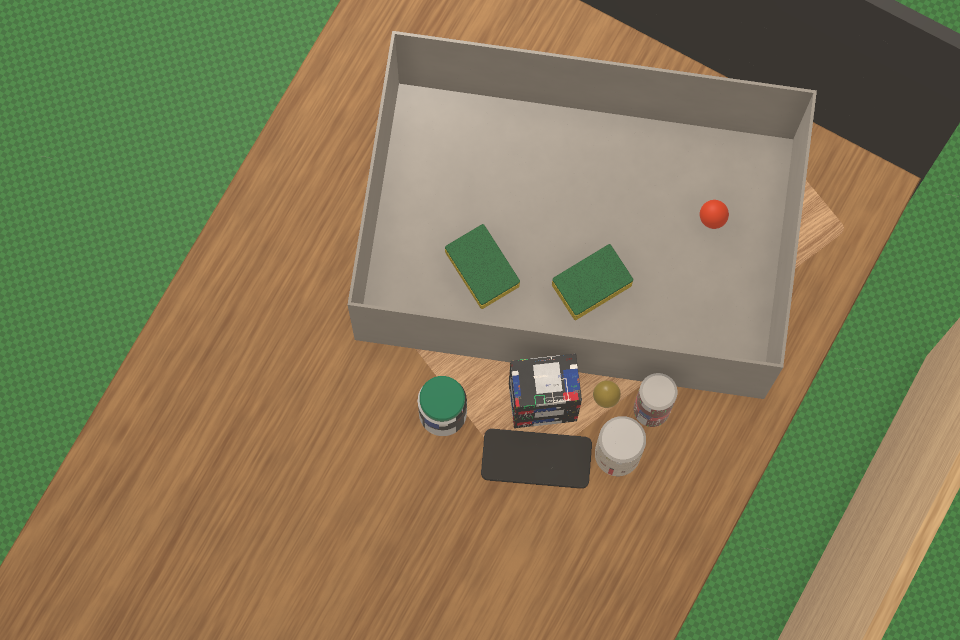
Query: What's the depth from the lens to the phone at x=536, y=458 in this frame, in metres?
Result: 3.51 metres.
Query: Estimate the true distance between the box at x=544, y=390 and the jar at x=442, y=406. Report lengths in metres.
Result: 0.15 metres.
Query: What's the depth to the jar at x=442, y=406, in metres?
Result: 3.42 metres.
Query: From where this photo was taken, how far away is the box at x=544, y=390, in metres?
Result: 3.38 metres.
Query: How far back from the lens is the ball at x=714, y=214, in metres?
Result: 3.56 metres.
